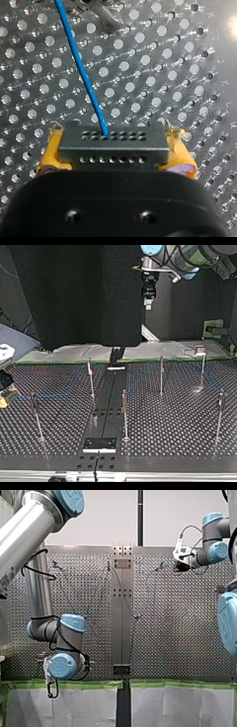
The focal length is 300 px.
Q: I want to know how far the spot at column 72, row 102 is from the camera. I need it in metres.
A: Roughly 0.295 m from the viewpoint.
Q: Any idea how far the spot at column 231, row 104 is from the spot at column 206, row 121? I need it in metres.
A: I'd say 0.029 m.
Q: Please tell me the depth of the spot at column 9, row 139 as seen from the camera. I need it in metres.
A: About 0.302 m from the camera.
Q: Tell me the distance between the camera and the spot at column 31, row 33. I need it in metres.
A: I'd say 0.282 m.
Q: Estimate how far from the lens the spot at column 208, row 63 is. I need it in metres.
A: Somewhere near 0.293 m.
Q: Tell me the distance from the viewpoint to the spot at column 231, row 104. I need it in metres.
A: 0.300 m from the camera.
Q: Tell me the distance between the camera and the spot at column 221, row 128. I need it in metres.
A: Looks like 0.306 m.
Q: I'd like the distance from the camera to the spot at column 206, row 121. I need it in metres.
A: It's roughly 0.306 m from the lens.
